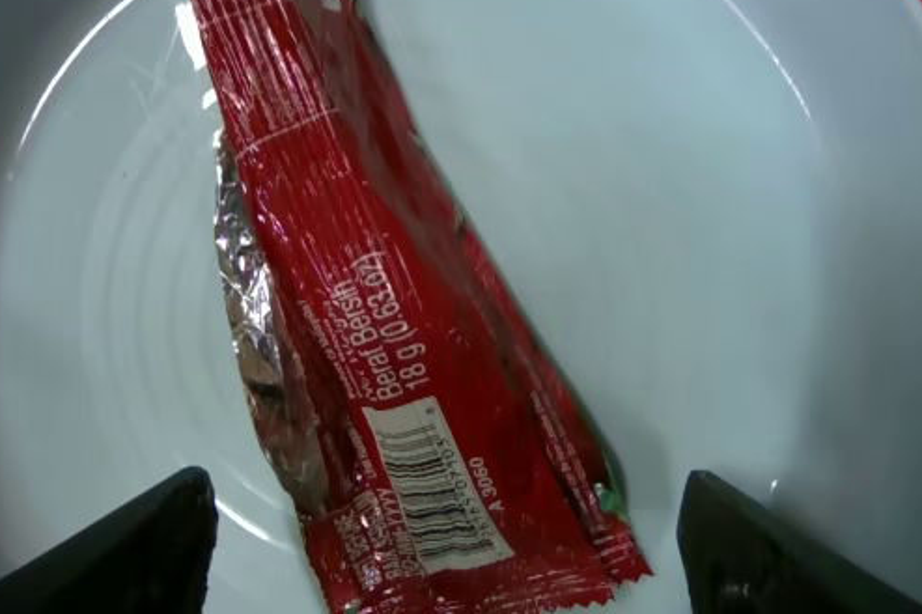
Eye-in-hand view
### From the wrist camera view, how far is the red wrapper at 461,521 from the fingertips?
approx. 0.006 m

